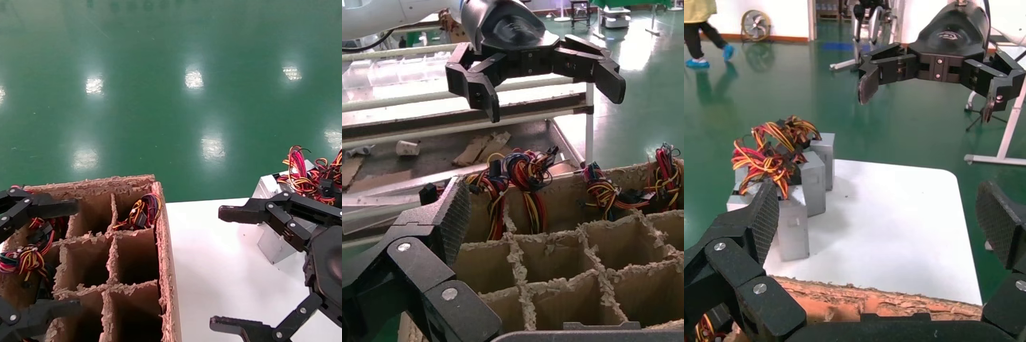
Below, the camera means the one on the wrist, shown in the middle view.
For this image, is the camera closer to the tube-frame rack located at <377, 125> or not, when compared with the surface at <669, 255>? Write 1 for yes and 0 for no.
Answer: 0
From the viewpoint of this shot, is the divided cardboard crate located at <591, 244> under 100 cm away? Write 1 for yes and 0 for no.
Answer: 1
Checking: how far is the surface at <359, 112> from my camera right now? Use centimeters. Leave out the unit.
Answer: 116.0
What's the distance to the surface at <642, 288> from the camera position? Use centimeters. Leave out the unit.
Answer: 39.1
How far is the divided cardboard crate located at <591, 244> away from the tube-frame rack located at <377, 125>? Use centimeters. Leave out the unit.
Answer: 83.1
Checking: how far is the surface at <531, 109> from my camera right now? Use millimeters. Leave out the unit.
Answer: 1132
